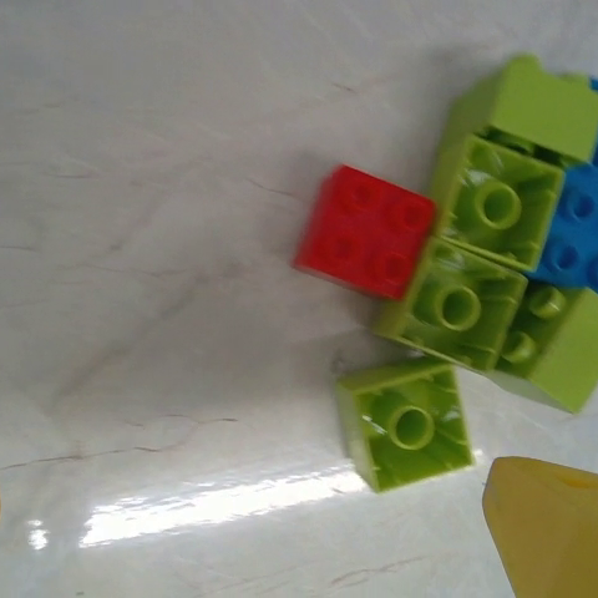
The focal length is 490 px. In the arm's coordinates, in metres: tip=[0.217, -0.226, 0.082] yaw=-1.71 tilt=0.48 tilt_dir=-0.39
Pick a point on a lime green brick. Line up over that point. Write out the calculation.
Lime green brick: at (564, 336)
Spot straight below the gripper: (212, 410)
Gap right in the image ≈ 0.098 m
Gap up in the image ≈ 0.025 m
Image right, in the arm's axes = (cos(yaw), sin(yaw)) = (cos(-1.71), sin(-1.71)) = (-0.139, -0.990)
Image up, in the arm's axes = (-sin(yaw), cos(yaw)) = (0.990, -0.139)
Move = gap right × image right + gap up × image up = 0.098 × (-0.139, -0.990) + 0.025 × (0.990, -0.139) = (0.011, -0.100) m
Goal = tip + move = (0.217, -0.226) + (0.011, -0.100) = (0.228, -0.326) m
Distance to move = √(0.011² + (-0.100)²) = 0.101 m
Lined up to begin with (within 0.02 m)? 0.101 ≥ 0.02, so no
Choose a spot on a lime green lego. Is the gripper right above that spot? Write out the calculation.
Lime green lego: at (401, 416)
Spot straight below the gripper: (212, 410)
Gap right in the image ≈ 0.055 m
Gap up in the image ≈ 0.001 m
Image right, in the arm's axes = (cos(yaw), sin(yaw)) = (cos(-1.71), sin(-1.71)) = (-0.139, -0.990)
Image up, in the arm's axes = (-sin(yaw), cos(yaw)) = (0.990, -0.139)
Move = gap right × image right + gap up × image up = 0.055 × (-0.139, -0.990) + 0.001 × (0.990, -0.139) = (-0.007, -0.055) m
Goal = tip + move = (0.217, -0.226) + (-0.007, -0.055) = (0.210, -0.281) m
Distance to move = √((-0.007)² + (-0.055)²) = 0.055 m
Lined up (within 0.02 m)? 0.055 ≥ 0.02, so no
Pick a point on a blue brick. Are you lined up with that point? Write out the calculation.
Blue brick: at (596, 224)
Spot straight below the gripper: (212, 410)
Gap right in the image ≈ 0.116 m
Gap up in the image ≈ 0.059 m
Image right, in the arm's axes = (cos(yaw), sin(yaw)) = (cos(-1.71), sin(-1.71)) = (-0.139, -0.990)
Image up, in the arm's axes = (-sin(yaw), cos(yaw)) = (0.990, -0.139)
Move = gap right × image right + gap up × image up = 0.116 × (-0.139, -0.990) + 0.059 × (0.990, -0.139) = (0.042, -0.123) m
Goal = tip + move = (0.217, -0.226) + (0.042, -0.123) = (0.259, -0.349) m
Distance to move = √(0.042² + (-0.123)²) = 0.130 m
Lined up (within 0.02 m)? 0.130 ≥ 0.02, so no
